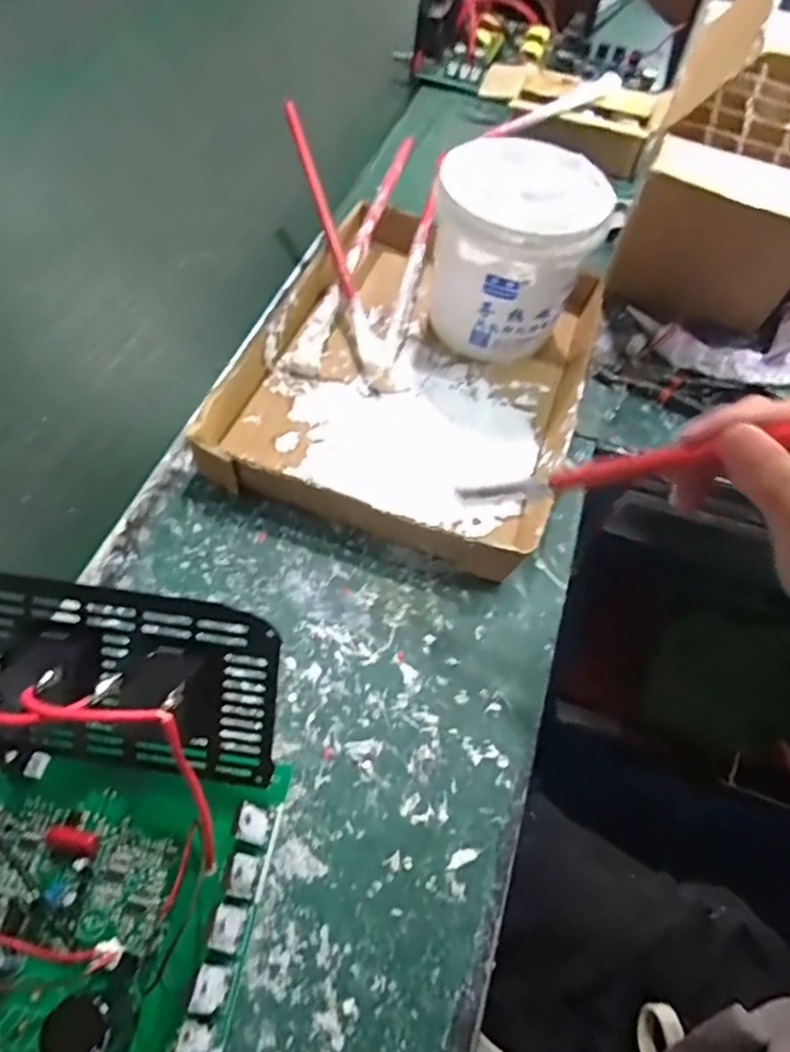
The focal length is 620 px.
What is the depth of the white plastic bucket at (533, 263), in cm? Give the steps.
Edges: (510, 138), (510, 362)
True size parallel to the image plane: about 17.5 cm
Size in the image = 362 - 138 = 224 px
Depth = focal length * true size / size in the image = 620 * 17.5 / 224 = 48.4 cm
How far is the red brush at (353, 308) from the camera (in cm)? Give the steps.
Edges: (286, 102), (382, 389)
True size parallel to the image plane: about 25.3 cm
Size in the image = sqrt((382 - 286)^2 + (389 - 102)^2) = 303 px
Depth = focal length * true size / size in the image = 620 * 25.3 / 303 = 51.8 cm
